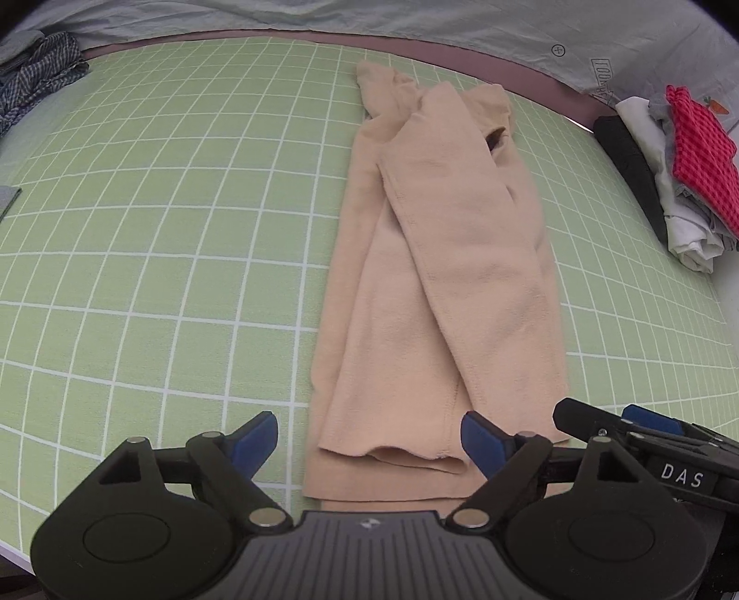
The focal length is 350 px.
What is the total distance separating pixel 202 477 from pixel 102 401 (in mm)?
146

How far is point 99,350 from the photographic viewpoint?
0.171 m

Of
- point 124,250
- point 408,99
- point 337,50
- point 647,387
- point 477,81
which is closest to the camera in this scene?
point 124,250

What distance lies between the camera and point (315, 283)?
0.222m

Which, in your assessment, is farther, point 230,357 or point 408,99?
point 408,99

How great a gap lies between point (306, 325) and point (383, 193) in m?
0.121

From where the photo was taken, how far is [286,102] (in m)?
0.300

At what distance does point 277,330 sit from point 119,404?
11.1cm

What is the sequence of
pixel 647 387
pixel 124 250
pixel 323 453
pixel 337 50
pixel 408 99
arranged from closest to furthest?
pixel 323 453 → pixel 124 250 → pixel 647 387 → pixel 408 99 → pixel 337 50

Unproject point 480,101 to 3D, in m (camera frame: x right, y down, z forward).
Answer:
(0.137, -0.290, 0.334)

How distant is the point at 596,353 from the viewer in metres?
0.260

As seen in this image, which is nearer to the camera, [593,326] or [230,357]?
[230,357]

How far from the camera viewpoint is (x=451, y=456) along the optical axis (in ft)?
0.604

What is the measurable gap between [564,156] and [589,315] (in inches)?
11.52

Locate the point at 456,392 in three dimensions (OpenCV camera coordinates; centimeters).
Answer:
(5.2, 3.2, 20.0)

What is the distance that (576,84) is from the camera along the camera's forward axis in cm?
42.4

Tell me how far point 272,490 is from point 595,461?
15.6 centimetres

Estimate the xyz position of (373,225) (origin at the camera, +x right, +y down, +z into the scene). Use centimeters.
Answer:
(0.4, -7.9, 23.5)

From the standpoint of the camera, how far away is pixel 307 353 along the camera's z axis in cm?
20.3

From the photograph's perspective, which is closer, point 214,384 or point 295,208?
point 214,384

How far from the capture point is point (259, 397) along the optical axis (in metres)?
0.187

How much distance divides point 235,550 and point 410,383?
0.504 feet

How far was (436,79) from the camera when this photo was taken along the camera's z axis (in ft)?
1.327
